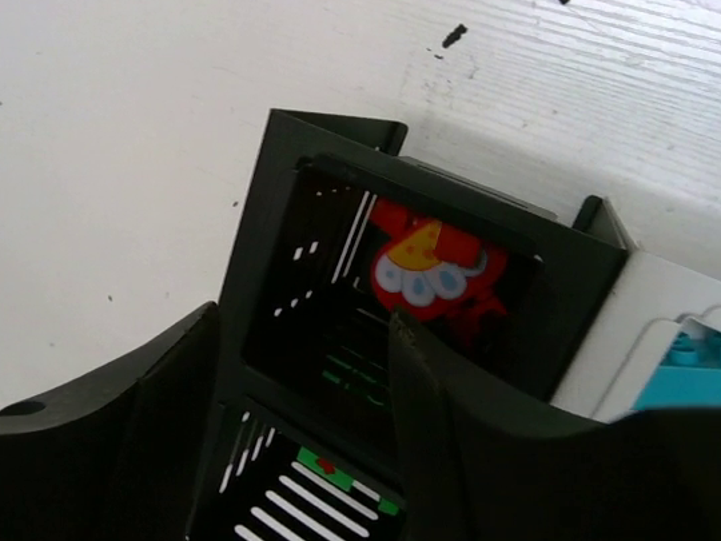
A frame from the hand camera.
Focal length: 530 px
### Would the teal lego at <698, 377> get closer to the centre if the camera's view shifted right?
Yes.

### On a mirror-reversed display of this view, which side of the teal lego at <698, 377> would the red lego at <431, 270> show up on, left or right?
Right.

